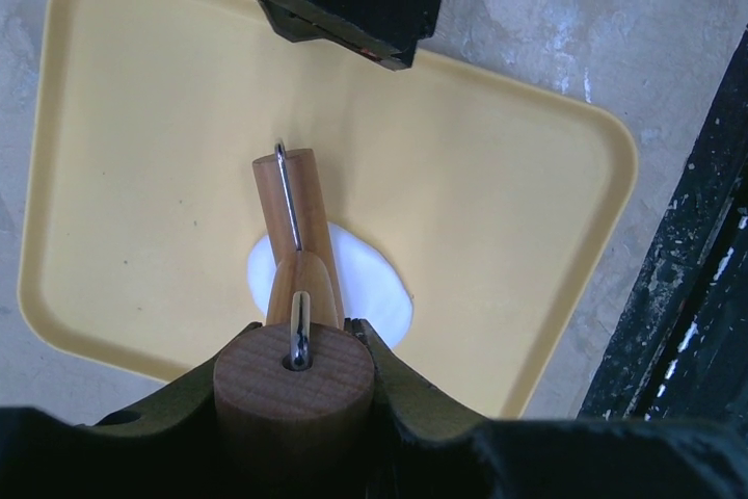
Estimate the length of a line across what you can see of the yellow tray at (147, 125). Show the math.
True size ≈ 32.7 cm
Edges: (31, 170), (609, 235)
Size in the image = √((609 − 31)² + (235 − 170)²) = 582 px
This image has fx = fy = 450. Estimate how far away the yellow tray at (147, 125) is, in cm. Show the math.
Depth = focal length × true size / size in the image = 450 × 32.7 / 582 = 25.3 cm
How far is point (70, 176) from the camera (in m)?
0.252
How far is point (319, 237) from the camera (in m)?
0.202
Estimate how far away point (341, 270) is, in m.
0.248
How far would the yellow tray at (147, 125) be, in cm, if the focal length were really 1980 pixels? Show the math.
Depth = focal length × true size / size in the image = 1980 × 32.7 / 582 = 111.2 cm
